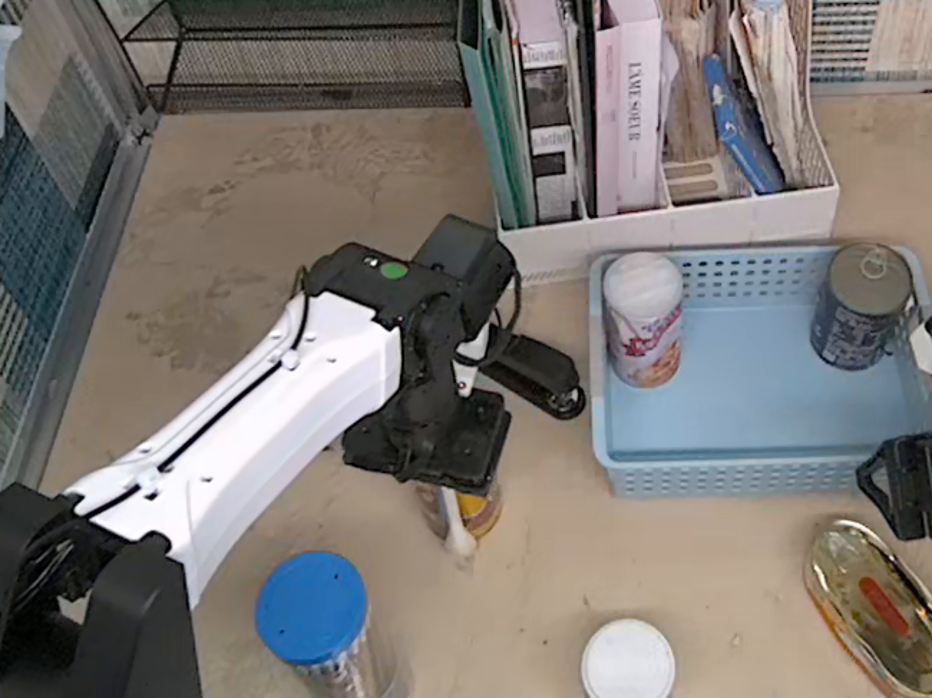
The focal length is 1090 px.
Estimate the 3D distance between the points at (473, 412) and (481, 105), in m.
0.253
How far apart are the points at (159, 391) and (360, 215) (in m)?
0.259
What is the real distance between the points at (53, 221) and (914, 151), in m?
0.907
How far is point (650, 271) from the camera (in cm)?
93.3
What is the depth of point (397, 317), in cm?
59.0
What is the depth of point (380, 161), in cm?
117.9
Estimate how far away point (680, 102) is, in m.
1.090
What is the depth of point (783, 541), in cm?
90.1
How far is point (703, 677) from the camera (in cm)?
84.1
